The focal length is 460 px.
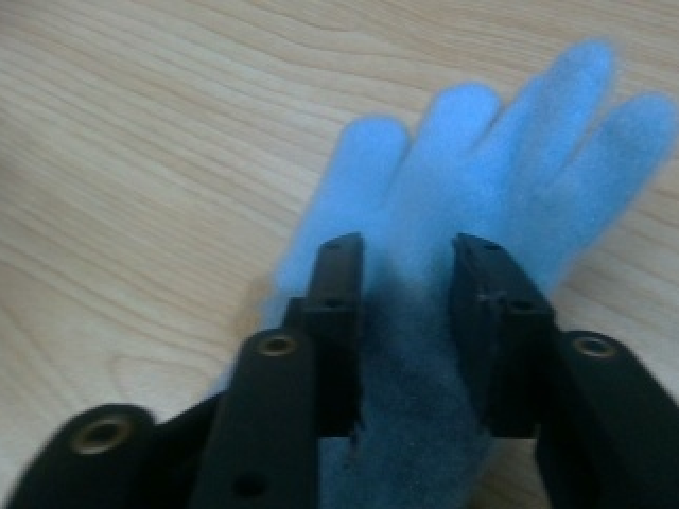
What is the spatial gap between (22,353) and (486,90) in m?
0.145

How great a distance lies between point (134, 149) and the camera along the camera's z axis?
0.502 feet

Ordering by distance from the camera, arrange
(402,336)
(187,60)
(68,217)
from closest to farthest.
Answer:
(402,336), (68,217), (187,60)

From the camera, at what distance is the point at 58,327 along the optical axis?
0.424 ft

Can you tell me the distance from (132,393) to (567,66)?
154 millimetres

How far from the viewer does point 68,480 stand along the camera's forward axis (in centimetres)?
5.1

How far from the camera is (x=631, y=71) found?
5.40 inches

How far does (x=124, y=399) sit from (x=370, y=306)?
0.069 m

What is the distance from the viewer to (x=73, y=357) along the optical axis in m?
0.125

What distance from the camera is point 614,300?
10.9 cm

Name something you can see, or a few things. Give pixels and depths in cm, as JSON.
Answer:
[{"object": "blue glove", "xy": [484, 170], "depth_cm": 10.4}]

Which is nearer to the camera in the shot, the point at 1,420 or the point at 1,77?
the point at 1,420

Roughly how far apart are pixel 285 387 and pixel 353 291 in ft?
0.069

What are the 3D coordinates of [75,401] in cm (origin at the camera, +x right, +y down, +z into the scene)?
(-6.7, 3.7, 12.0)

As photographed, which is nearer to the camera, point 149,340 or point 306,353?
point 306,353

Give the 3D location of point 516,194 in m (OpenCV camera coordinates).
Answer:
(0.040, -0.014, 0.102)

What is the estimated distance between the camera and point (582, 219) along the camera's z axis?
0.097 meters

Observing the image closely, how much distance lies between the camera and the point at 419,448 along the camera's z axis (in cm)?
8.3
